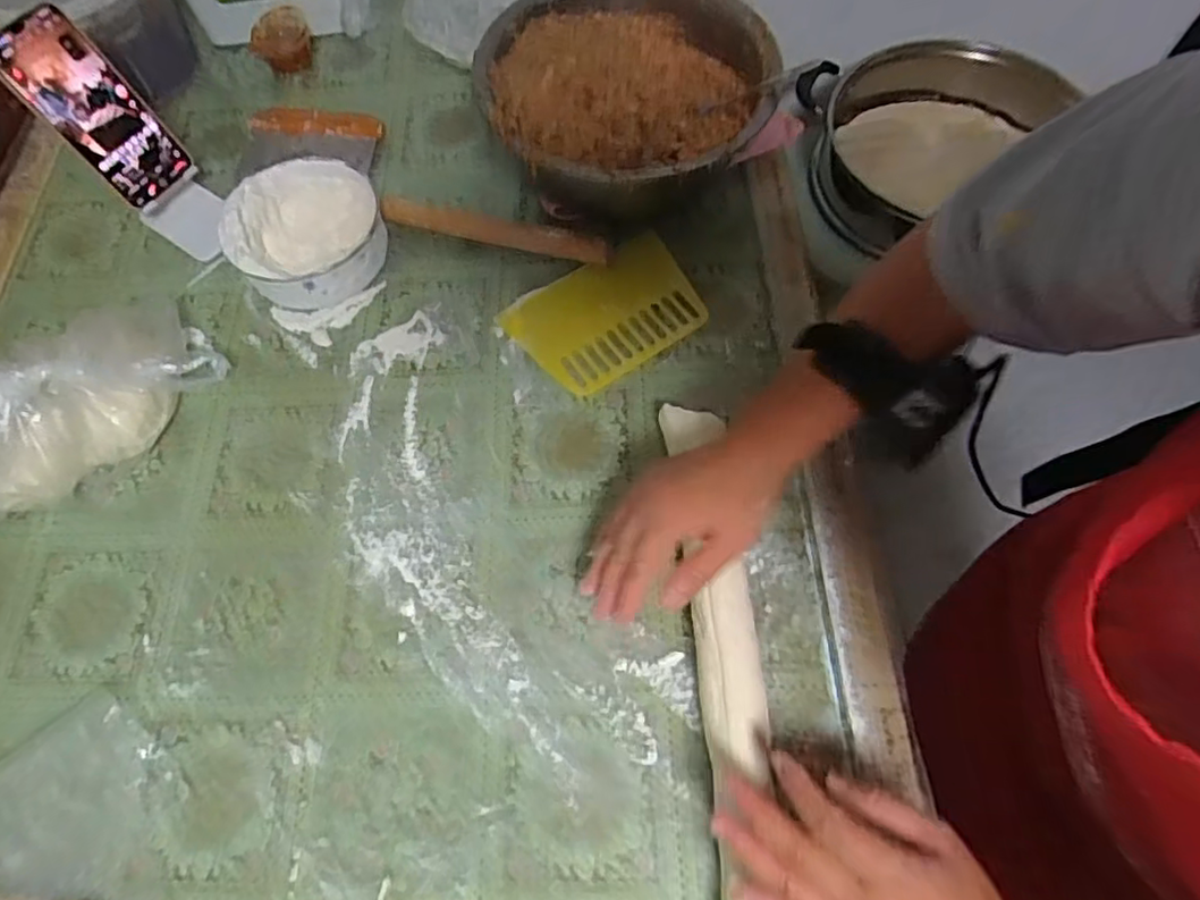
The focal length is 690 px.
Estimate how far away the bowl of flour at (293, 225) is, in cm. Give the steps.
Edge pixels: (219, 238), (388, 238)
Real size ≈ 15.5 cm
Size in pixels = 388 − 219 = 169 px
Depth = focal length × real size / size in pixels = 690 × 15.5 / 169 = 63.3 cm
